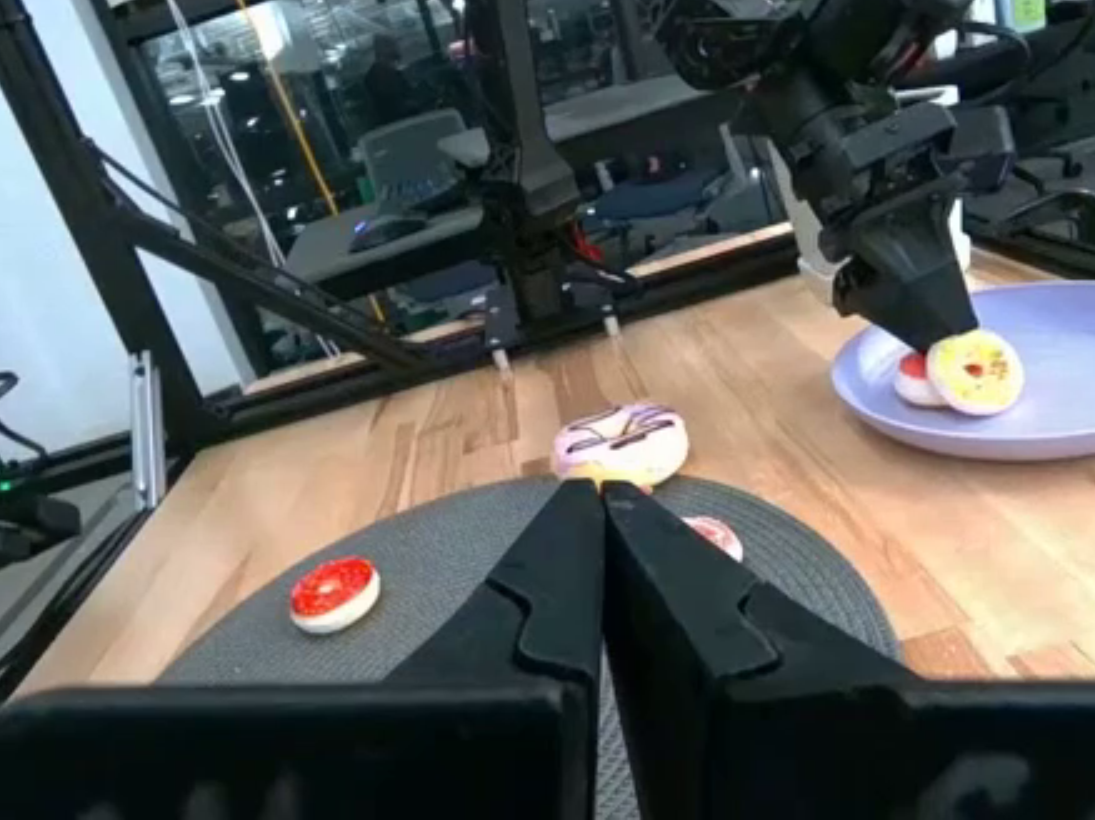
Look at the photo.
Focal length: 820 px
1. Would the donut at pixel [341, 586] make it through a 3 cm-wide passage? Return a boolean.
False
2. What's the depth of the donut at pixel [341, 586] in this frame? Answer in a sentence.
The depth of the donut at pixel [341, 586] is 43.3 cm.
